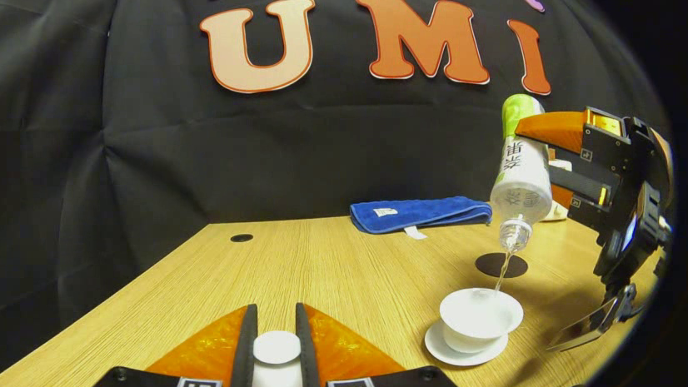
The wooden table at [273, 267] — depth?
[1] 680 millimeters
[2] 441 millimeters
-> [2]
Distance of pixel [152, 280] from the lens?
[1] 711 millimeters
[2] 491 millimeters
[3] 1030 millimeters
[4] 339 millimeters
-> [4]
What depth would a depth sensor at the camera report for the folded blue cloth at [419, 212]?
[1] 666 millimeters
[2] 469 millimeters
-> [1]
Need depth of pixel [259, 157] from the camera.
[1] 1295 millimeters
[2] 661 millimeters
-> [2]
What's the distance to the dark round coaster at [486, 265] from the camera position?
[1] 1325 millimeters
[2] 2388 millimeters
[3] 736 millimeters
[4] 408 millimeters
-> [4]
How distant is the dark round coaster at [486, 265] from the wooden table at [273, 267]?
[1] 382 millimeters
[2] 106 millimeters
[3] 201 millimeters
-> [1]
